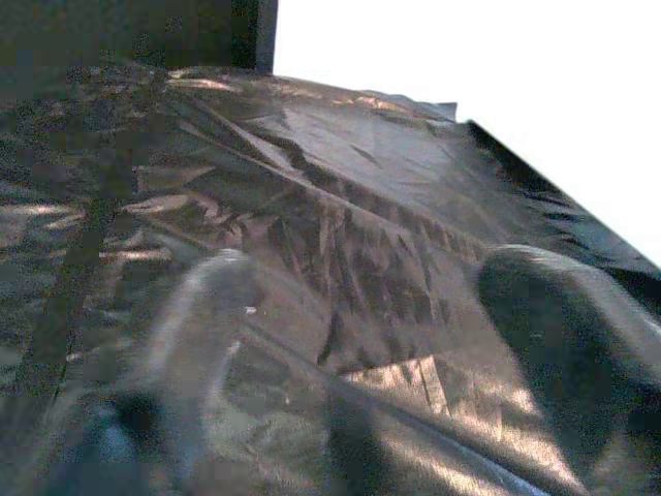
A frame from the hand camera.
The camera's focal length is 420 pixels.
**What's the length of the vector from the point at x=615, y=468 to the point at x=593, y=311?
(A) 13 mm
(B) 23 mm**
(B)

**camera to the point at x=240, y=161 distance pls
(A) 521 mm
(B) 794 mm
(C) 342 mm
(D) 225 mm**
(C)

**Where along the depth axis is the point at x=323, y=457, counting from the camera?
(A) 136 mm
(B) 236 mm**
(A)

